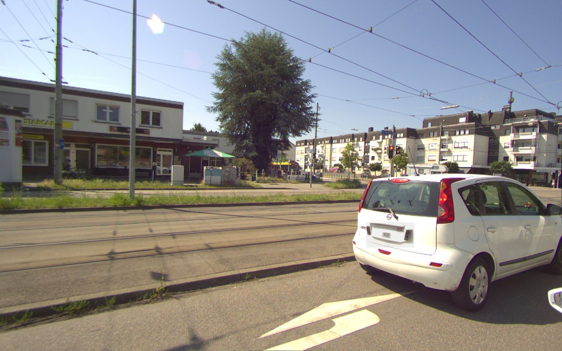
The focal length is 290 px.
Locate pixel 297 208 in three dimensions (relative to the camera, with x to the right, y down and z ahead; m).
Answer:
(0.52, 1.11, 10.71)

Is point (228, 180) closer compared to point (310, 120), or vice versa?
point (228, 180)

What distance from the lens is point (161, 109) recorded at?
84.6ft

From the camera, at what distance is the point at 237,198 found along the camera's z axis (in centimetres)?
1189

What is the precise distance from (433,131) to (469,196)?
74.4m

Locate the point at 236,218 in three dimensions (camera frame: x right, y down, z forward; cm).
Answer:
(-132, 114, 826)

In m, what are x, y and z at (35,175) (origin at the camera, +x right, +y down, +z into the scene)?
(-18.22, -0.15, 21.22)

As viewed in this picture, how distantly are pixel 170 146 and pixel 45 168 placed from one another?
32.4ft

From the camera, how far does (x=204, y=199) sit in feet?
35.7

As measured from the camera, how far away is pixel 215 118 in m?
38.7

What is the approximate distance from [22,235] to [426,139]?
250ft

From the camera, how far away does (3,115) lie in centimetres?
1542

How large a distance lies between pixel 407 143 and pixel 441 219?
75.5 m

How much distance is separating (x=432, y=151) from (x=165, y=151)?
62.0m

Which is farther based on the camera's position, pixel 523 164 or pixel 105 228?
pixel 523 164

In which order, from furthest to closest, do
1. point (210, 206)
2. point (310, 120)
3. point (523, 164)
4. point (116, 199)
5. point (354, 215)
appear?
point (523, 164) > point (310, 120) > point (210, 206) > point (116, 199) > point (354, 215)

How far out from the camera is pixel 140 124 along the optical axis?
25.0m

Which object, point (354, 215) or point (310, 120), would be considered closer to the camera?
point (354, 215)

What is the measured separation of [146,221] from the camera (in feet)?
24.3

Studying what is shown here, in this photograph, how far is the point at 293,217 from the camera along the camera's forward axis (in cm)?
884

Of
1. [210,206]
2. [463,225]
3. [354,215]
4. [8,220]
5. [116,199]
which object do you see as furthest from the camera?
[210,206]

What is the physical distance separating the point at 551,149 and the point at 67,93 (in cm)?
7977

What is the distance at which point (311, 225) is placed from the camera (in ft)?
25.4
